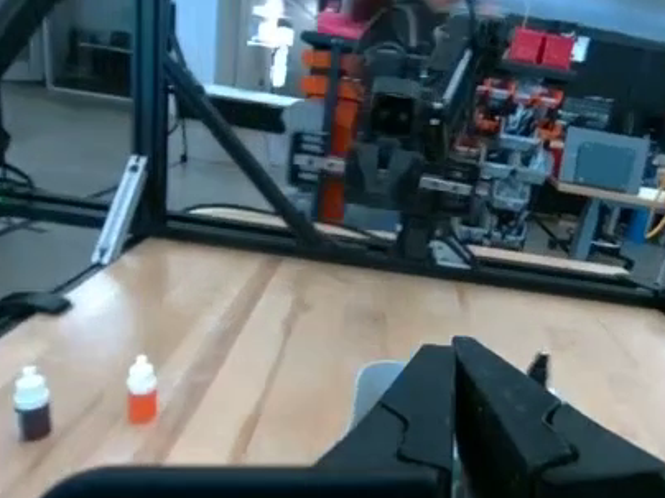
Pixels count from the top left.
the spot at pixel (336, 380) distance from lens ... 1.5 ft
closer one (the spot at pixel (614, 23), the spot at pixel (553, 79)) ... the spot at pixel (553, 79)
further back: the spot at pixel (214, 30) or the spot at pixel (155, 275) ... the spot at pixel (214, 30)
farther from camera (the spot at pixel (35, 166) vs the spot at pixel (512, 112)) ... the spot at pixel (35, 166)
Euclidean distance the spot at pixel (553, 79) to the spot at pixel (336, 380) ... 6.6 ft
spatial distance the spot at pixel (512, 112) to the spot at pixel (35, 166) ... 9.4 ft
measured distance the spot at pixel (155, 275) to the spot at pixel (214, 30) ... 13.8 ft
